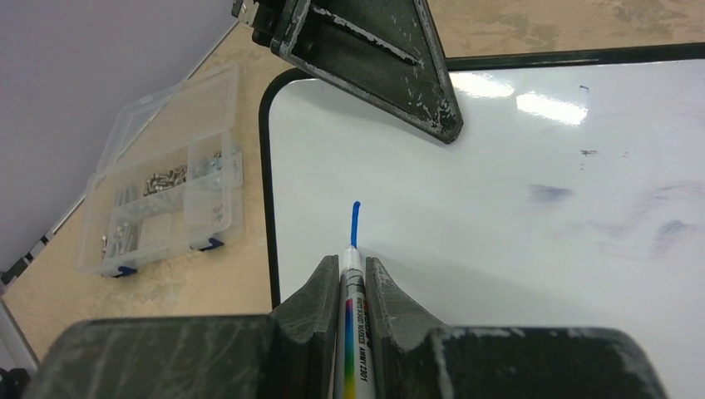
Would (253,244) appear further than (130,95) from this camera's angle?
No

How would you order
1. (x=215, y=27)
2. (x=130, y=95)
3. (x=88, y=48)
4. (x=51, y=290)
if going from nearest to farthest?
1. (x=51, y=290)
2. (x=88, y=48)
3. (x=130, y=95)
4. (x=215, y=27)

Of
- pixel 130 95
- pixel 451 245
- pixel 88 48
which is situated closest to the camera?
pixel 451 245

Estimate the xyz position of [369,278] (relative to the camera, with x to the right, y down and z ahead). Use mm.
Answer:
(3, 24, 116)

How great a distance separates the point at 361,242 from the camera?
0.172m

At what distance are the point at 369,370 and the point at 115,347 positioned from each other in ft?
0.216

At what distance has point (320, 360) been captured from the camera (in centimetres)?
6.3

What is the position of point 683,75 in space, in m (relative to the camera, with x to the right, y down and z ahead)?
(0.118, -0.047, 0.130)

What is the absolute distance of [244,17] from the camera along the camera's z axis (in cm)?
13.4

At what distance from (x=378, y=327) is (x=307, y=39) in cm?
12.1

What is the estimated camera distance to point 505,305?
0.515 ft

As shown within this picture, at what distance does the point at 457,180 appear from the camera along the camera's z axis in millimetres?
161

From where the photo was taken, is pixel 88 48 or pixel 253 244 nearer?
pixel 253 244

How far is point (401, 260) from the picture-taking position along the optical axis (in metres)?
0.168

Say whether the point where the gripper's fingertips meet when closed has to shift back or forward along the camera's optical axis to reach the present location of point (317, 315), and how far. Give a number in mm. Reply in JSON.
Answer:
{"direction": "back", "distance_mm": 63}

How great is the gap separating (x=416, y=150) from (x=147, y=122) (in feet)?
1.608

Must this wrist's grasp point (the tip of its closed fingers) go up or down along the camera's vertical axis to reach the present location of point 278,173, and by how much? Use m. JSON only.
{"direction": "up", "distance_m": 0.042}

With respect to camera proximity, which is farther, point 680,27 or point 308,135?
point 680,27

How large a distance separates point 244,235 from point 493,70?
31.4 cm

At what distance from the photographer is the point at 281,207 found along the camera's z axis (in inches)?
7.19

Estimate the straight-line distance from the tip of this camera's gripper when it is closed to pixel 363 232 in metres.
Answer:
0.027

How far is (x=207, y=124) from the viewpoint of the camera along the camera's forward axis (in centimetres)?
47.8

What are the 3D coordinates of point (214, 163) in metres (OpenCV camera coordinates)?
(-0.170, -0.049, 0.427)

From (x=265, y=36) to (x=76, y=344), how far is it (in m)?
0.142

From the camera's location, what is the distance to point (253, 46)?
1.713ft

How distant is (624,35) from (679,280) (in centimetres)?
33.4

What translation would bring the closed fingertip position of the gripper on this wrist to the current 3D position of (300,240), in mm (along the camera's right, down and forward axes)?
(-27, -8, 31)
